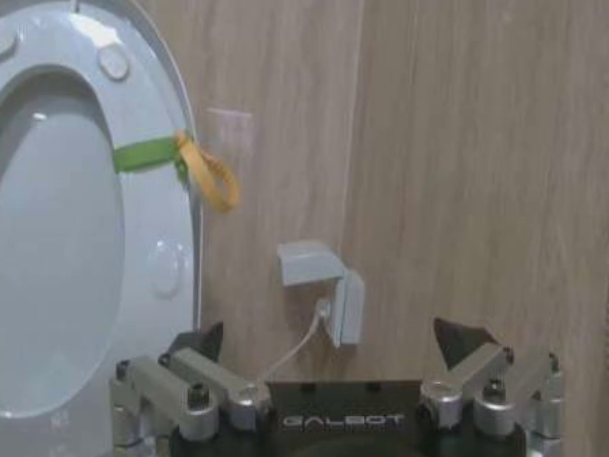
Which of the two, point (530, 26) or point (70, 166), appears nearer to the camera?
point (530, 26)

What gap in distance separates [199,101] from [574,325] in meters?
0.693

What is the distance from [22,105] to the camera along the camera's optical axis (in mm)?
545

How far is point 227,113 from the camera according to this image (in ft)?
2.840

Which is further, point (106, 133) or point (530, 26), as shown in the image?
point (106, 133)

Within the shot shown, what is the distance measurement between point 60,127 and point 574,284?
0.589 metres

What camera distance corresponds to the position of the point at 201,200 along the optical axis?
20.89 inches

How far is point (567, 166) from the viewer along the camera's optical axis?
38.4 cm

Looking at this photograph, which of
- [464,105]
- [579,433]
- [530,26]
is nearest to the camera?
[579,433]

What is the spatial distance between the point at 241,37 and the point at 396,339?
0.521 meters

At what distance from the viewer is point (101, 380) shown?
48.6cm

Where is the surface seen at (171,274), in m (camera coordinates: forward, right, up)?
(0.507, -0.150, -0.038)

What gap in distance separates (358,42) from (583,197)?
2.041 feet

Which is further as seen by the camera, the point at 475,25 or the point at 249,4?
the point at 249,4

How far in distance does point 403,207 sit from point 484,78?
8.50 inches

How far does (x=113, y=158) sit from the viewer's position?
1.723 ft

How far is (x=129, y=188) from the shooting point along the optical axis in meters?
0.525

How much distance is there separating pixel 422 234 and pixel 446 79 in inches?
6.45

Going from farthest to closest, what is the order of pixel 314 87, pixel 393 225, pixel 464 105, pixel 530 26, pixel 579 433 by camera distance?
pixel 314 87 > pixel 393 225 > pixel 464 105 > pixel 530 26 > pixel 579 433

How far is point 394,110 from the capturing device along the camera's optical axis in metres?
0.728

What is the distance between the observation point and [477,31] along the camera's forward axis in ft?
1.709

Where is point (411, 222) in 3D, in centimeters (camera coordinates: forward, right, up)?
(65.6, 16.1, 0.7)

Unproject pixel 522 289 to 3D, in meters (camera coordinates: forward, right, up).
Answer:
(0.427, 0.215, -0.044)
